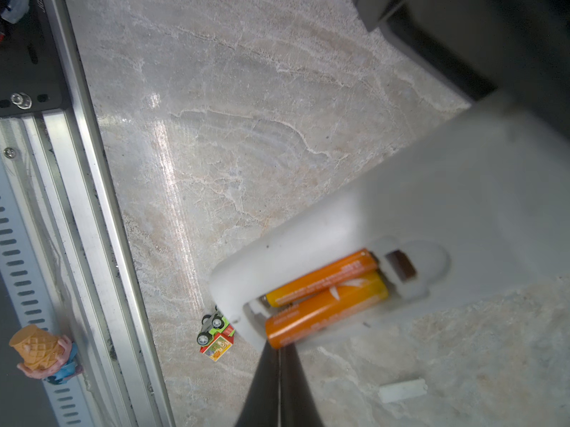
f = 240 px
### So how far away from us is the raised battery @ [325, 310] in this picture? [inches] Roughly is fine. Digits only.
3

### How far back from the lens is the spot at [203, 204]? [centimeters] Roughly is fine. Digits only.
26

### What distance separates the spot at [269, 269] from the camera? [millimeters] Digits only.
84

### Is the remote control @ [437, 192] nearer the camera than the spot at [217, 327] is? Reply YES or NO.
YES.

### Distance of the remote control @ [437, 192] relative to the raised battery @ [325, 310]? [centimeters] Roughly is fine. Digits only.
5

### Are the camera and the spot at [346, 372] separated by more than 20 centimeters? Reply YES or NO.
YES.

